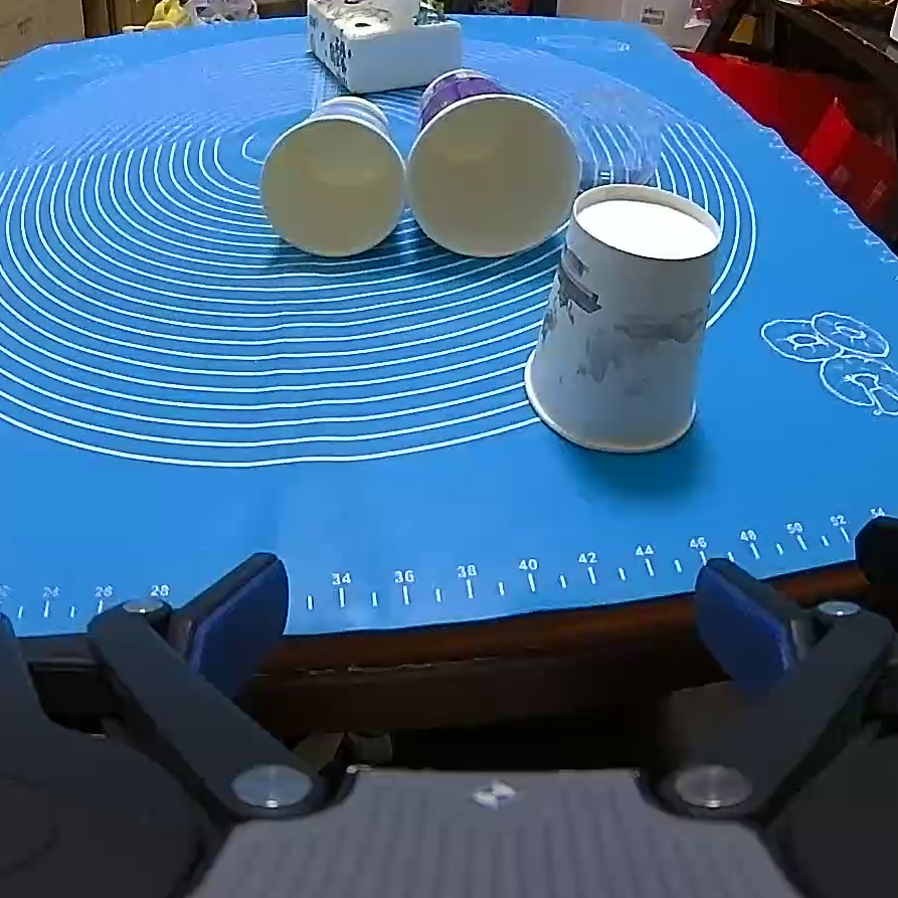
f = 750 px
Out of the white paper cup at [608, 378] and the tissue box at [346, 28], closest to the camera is the white paper cup.
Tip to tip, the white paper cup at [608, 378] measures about 0.096 meters.
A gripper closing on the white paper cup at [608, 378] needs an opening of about 0.055 meters.
